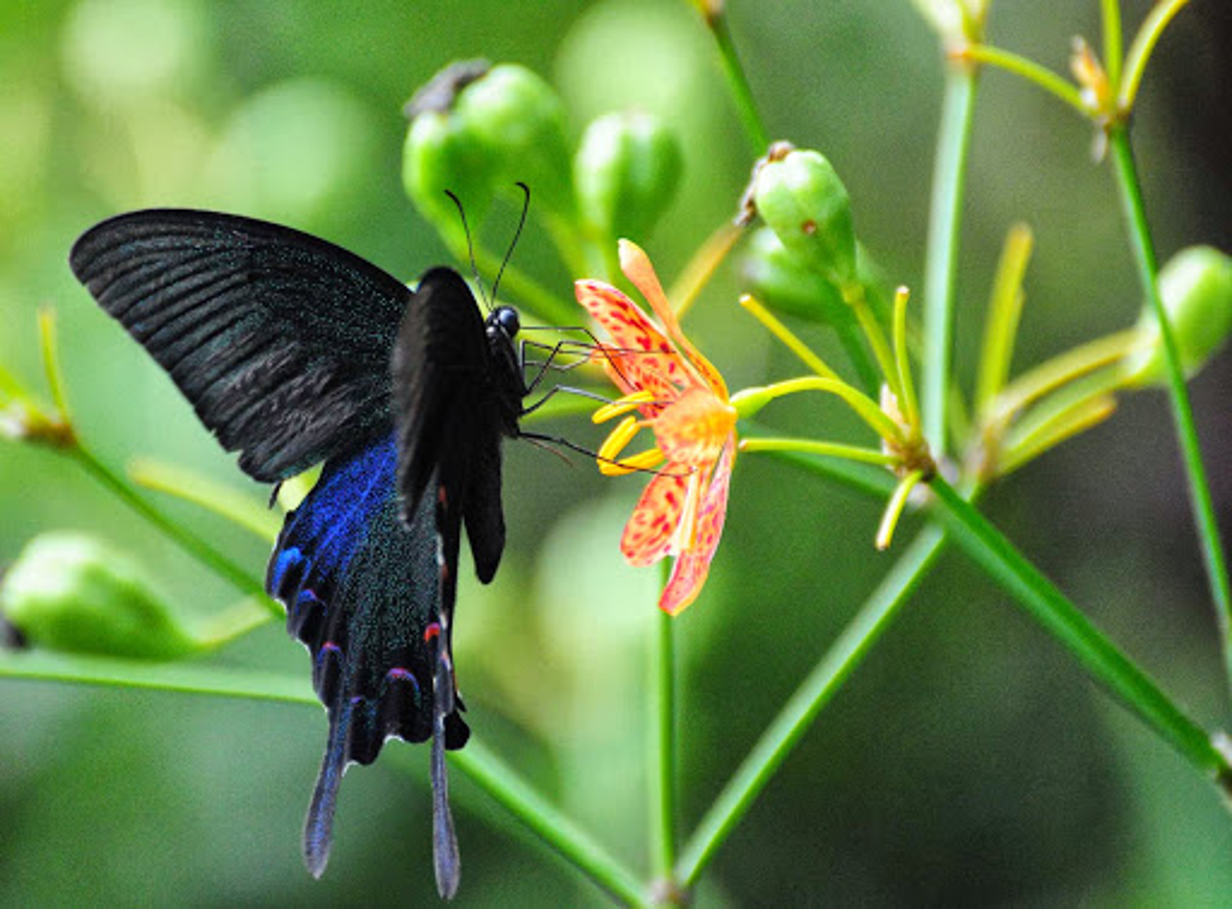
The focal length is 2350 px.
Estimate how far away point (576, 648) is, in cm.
44.4
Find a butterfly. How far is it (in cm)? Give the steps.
Location: (374, 446)
Opposite edges: (234, 215), (455, 888)
Size in pixels = sqrt((455 - 234)**2 + (888 - 215)**2) = 708 px
Physical size ~ 10.0 cm
Depth = focal length * physical size / size in pixels = 2350 * 10.0 / 708 = 33.2 cm
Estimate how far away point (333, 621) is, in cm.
33.4
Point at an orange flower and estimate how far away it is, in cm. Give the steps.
Location: (677, 429)
Opposite edges: (624, 241), (696, 597)
Size in pixels = sqrt((696 - 624)**2 + (597 - 241)**2) = 363 px
Physical size ~ 4.7 cm
Depth = focal length * physical size / size in pixels = 2350 * 4.7 / 363 = 30.4 cm
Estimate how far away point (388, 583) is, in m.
0.342
